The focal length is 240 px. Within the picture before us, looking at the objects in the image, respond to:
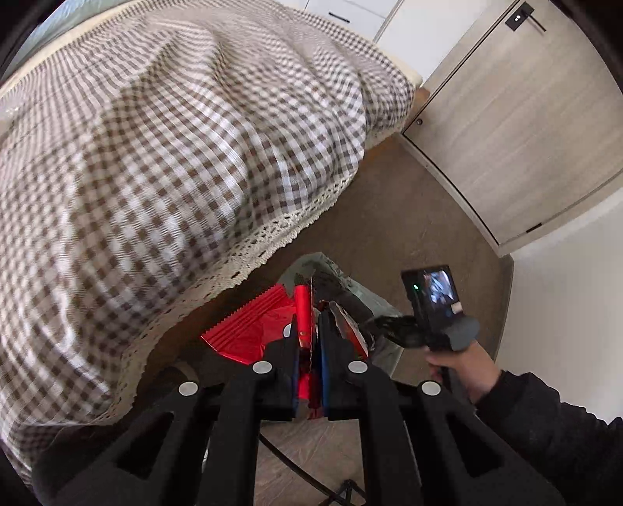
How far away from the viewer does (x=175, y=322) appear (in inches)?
7.00

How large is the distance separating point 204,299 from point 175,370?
364 millimetres

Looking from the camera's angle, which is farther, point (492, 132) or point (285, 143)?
point (492, 132)

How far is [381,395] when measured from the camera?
6.2 cm

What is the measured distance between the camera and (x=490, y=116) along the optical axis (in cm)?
62.9

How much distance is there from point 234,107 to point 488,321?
1156 millimetres

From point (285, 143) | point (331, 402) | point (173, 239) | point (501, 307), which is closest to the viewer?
point (331, 402)

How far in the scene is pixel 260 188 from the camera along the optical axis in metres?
0.18

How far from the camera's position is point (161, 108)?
147mm

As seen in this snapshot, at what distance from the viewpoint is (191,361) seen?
47.6 cm

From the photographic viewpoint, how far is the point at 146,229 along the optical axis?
0.403ft

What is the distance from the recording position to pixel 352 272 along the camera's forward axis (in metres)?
0.69

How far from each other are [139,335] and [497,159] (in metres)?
1.23

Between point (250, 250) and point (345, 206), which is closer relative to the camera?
point (250, 250)

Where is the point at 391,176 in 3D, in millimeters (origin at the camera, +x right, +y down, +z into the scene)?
(346, -354, 904)

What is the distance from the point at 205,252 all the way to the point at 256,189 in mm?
62

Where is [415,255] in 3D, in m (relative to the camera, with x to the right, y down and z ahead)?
(0.381, -0.023, 0.794)

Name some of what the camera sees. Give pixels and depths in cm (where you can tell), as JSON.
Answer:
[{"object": "red foil wrapper", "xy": [249, 331]}, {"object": "pale plastic trash bag", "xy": [370, 296], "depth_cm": 42.9}, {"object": "wood floor", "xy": [409, 202], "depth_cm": 88.3}, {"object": "checked bedspread", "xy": [175, 136], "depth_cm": 14.3}]
